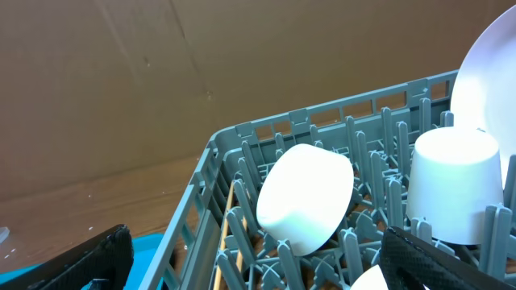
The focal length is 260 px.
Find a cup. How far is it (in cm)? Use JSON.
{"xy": [451, 185], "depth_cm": 20.9}
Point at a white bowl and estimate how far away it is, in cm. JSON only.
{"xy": [306, 197], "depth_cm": 22.8}
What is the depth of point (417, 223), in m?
0.188
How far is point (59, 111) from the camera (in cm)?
63.3
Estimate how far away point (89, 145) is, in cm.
67.0
